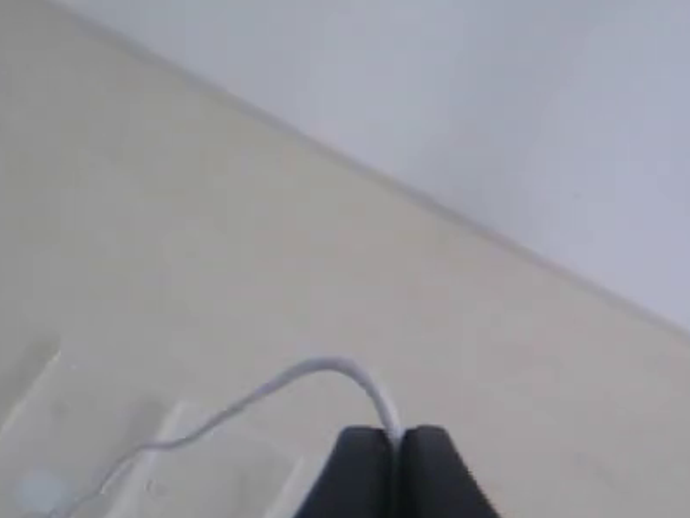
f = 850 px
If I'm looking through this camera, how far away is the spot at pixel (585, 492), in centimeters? 59.1cm
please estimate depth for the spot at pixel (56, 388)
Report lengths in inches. 23.7in
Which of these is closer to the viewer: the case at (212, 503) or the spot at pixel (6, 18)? The case at (212, 503)
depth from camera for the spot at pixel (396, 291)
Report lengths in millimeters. 666mm
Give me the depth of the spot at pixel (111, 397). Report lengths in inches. 23.7in
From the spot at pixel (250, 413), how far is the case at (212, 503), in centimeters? 6.6cm
